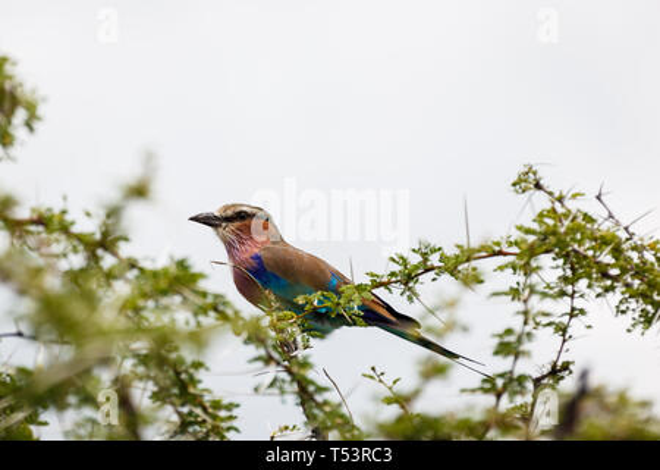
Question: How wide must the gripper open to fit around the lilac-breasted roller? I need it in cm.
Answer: 7.3 centimetres

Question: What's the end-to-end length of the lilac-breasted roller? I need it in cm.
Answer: 34.0 centimetres

